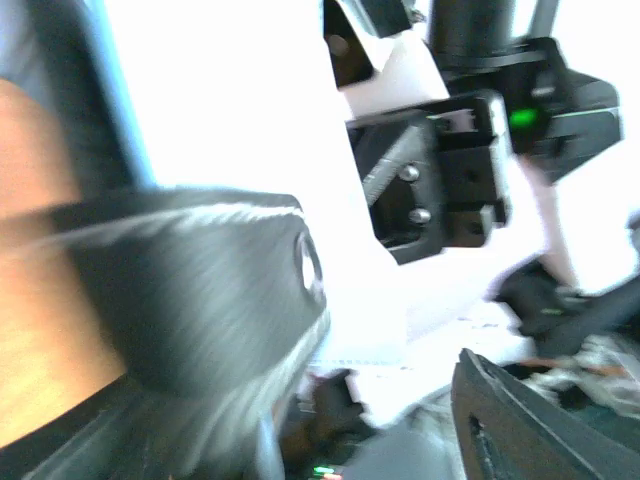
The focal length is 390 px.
- At what distance from the camera does pixel <402, 147> appear? (in cm)
- approx. 16.2 cm
- At what distance from the camera does pixel <124, 442> appear? (in cm)
- approx. 6.6 cm
- What is the distance between the camera and pixel <623, 264>? (in cm)
- approx. 38.8 cm
- Estimate depth: pixel <507, 178>. (in cm)
- approx. 17.9 cm
- Does the camera see pixel <546, 106> from a shorter distance than pixel <620, 53>?
- yes
- Judge whether pixel <587, 320> lies more than 20 cm away from the camera.
- yes
